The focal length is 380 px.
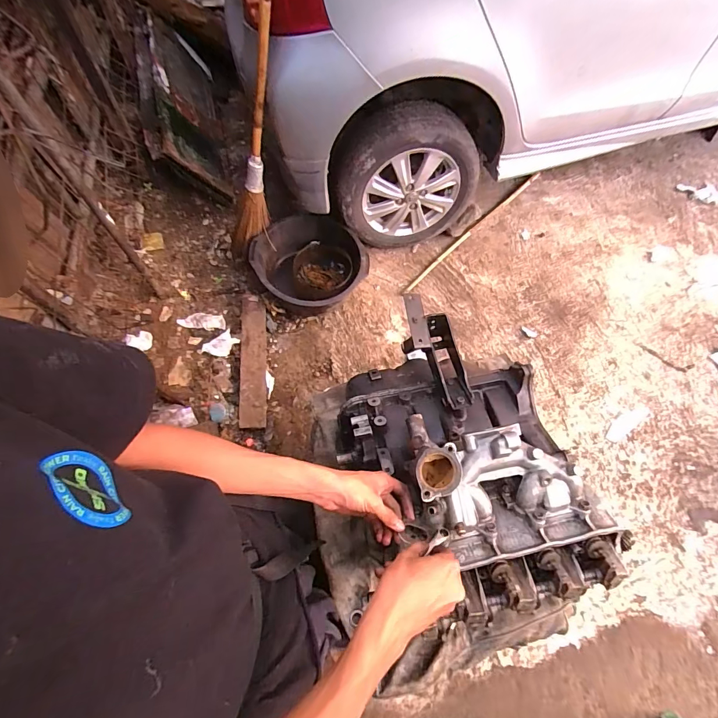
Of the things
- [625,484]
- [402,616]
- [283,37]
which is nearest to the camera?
[402,616]

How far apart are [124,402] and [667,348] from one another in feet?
5.994

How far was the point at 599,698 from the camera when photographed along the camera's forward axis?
1056mm

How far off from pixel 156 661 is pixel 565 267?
1853 millimetres

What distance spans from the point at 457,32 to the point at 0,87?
1095 mm

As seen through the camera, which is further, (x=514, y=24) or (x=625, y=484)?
(x=625, y=484)

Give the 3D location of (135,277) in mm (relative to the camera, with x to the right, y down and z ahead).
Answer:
(-857, -311, 1505)

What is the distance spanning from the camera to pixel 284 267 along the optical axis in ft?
5.521

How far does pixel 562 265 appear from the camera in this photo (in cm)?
167.2

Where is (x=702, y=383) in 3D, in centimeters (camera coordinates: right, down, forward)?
(130.3, 9.2, 141.2)

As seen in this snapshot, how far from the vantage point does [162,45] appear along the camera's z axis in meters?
1.772

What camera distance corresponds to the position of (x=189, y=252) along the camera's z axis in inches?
65.53

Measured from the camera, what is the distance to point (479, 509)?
53.9 cm

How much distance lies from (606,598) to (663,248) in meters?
1.443

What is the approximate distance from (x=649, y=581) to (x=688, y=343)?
91.2 cm

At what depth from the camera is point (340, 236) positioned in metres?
1.629

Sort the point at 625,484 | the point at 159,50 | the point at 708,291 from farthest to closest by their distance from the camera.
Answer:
1. the point at 159,50
2. the point at 708,291
3. the point at 625,484

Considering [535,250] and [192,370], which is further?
[535,250]

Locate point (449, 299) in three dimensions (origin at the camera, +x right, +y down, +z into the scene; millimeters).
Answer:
(395, -256, 1658)

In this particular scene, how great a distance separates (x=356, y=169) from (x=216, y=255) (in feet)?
2.373

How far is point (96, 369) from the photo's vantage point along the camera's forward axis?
13.24 inches

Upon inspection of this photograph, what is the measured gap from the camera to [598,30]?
1.180 metres

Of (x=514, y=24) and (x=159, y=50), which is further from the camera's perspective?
(x=159, y=50)
